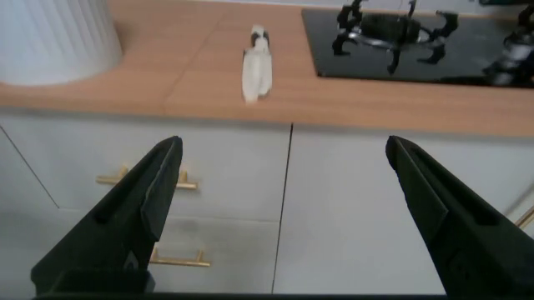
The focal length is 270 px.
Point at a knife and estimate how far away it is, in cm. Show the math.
Location: (257, 62)
Endpoints: (243, 64), (271, 64)
Size in the image = 271 - 243 = 28 px
True size ≈ 4.2 cm
Depth = focal length × true size / size in the image = 270 × 4.2 / 28 = 40.5 cm
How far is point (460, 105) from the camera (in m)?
0.380
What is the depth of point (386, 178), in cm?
46.6
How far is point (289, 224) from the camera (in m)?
0.564
